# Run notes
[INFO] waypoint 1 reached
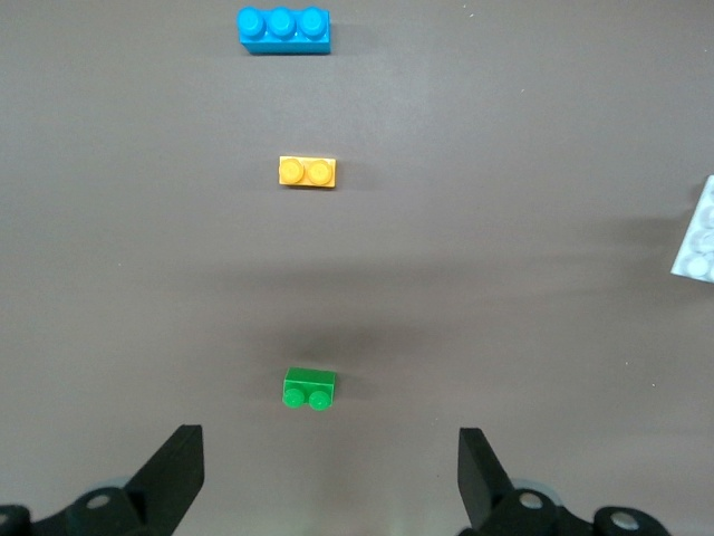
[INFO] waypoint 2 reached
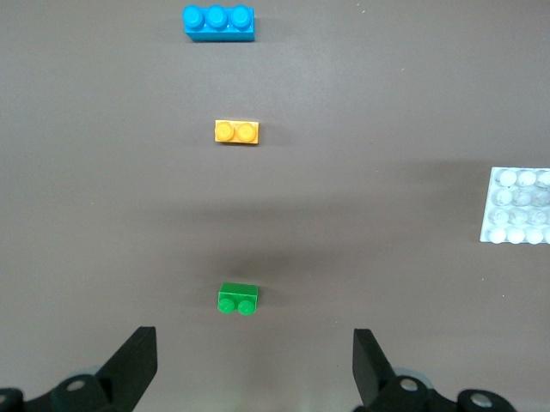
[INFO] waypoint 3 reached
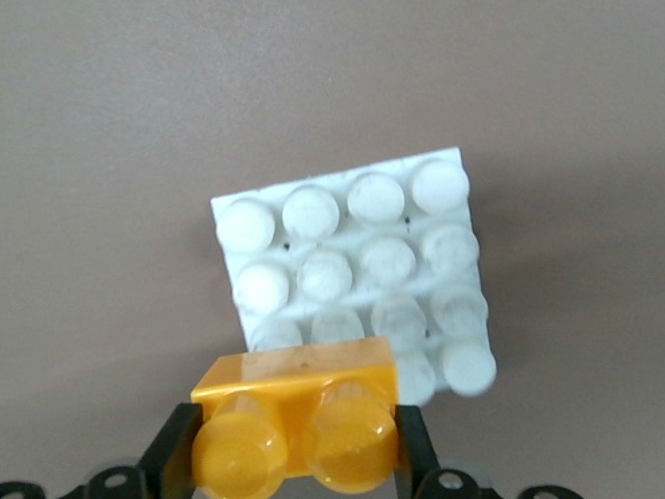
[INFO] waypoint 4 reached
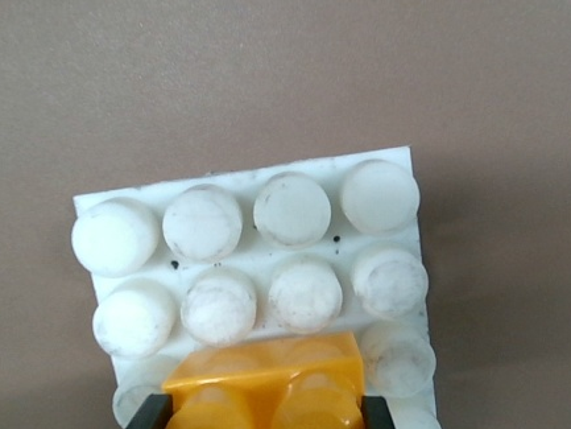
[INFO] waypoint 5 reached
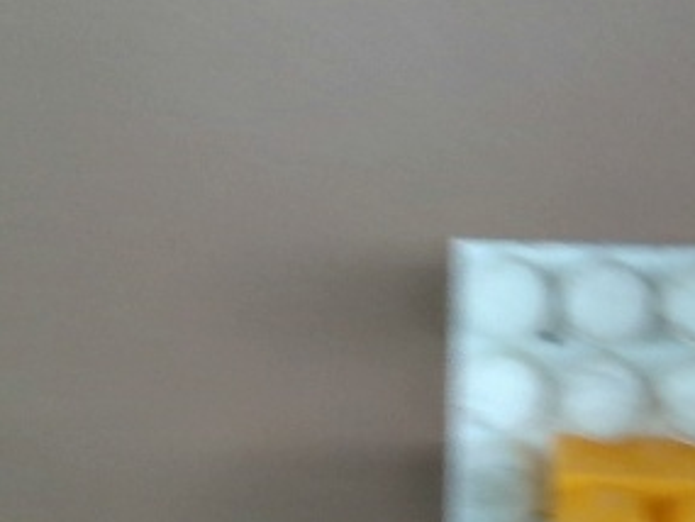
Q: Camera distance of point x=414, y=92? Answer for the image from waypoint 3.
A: 25.9 centimetres
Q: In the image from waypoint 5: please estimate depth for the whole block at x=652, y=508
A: 27.4 centimetres
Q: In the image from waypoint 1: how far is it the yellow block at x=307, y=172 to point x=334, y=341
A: 22.1 centimetres
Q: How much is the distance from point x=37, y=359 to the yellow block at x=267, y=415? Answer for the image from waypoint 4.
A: 11.0 centimetres
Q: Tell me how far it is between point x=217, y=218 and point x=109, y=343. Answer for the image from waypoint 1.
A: 22.3 centimetres
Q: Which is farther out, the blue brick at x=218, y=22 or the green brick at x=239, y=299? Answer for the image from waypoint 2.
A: the green brick
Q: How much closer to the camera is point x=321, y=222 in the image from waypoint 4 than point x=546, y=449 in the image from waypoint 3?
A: 12.2 centimetres
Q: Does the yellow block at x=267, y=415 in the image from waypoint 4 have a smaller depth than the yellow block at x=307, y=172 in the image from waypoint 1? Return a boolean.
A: true
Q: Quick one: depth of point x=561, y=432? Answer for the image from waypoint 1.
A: 60.4 centimetres
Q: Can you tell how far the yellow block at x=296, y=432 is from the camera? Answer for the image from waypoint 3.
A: 15.8 centimetres
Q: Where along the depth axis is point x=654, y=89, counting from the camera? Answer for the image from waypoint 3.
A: 26.5 centimetres
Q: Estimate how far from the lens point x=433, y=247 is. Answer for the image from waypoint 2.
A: 56.8 centimetres
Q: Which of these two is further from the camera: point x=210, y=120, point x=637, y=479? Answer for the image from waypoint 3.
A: point x=637, y=479
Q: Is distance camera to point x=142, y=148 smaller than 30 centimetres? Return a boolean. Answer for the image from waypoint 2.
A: false
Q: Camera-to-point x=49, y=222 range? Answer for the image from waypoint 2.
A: 54.6 centimetres
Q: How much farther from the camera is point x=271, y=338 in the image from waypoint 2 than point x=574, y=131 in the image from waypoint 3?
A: 33.4 centimetres
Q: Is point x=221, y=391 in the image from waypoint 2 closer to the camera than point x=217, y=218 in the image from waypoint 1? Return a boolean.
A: false
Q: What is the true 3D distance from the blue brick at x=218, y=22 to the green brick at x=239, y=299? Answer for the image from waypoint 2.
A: 40.5 centimetres
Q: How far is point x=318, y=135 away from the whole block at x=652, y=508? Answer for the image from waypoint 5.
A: 15.8 centimetres
